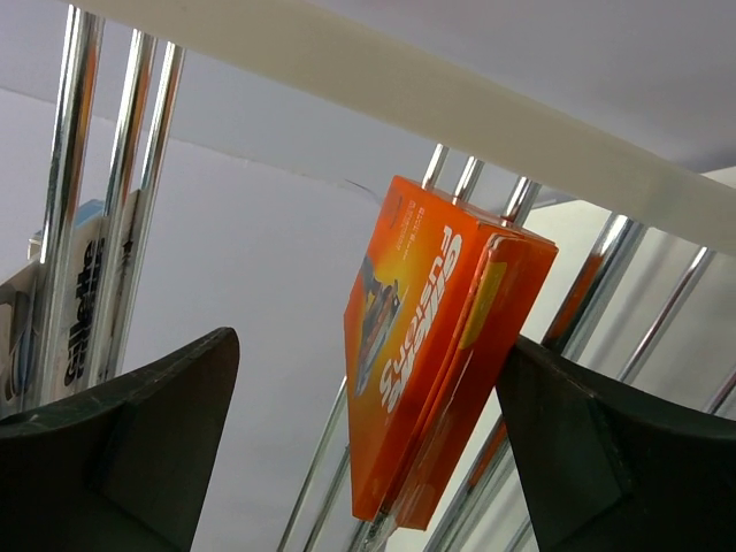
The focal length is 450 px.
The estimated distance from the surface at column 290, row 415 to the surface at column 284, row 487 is 9.9 centimeters.
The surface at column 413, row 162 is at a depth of 55.1 centimeters.
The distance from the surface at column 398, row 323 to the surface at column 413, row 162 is 42.4 centimeters.
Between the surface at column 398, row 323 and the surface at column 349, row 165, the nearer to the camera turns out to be the surface at column 398, row 323.
